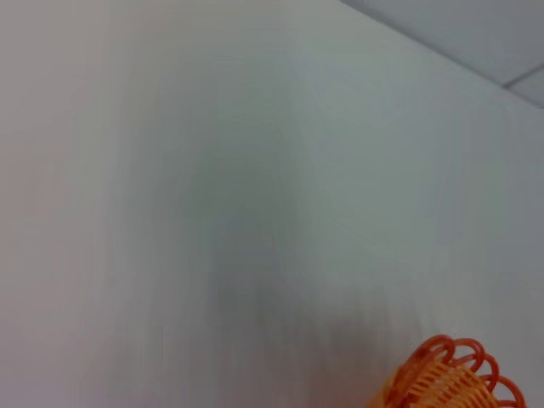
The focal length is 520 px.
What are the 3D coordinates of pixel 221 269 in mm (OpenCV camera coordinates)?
(-21, 30, 244)

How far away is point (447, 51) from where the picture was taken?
1.503ft

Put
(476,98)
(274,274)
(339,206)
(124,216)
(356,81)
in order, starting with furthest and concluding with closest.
(476,98)
(356,81)
(339,206)
(274,274)
(124,216)

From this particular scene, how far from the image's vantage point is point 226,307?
23.9cm

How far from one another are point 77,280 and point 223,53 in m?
0.156

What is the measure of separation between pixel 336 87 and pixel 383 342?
6.63 inches

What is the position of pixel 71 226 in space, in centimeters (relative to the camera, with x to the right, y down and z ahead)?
(-7.7, 0.8, 20.7)

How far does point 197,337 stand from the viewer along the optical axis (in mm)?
224

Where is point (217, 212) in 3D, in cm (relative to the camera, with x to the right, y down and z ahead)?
(-2.4, 0.3, 25.3)

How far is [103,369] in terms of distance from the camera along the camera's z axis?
7.71 inches

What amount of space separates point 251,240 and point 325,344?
67mm

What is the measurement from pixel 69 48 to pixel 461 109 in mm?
339

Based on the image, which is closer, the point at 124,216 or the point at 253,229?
the point at 124,216

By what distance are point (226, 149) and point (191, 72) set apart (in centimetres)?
4.5

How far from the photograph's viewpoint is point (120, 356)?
20.1 centimetres

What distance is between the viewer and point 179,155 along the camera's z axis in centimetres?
25.2

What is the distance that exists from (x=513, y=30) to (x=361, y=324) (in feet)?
0.996

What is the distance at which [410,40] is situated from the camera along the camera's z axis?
0.438 meters

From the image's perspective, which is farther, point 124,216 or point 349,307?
point 349,307

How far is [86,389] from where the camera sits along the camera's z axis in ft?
0.623

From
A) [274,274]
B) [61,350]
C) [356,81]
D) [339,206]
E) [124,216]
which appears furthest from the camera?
[356,81]

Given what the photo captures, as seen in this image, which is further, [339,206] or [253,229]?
[339,206]

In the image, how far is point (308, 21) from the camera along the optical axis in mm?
357
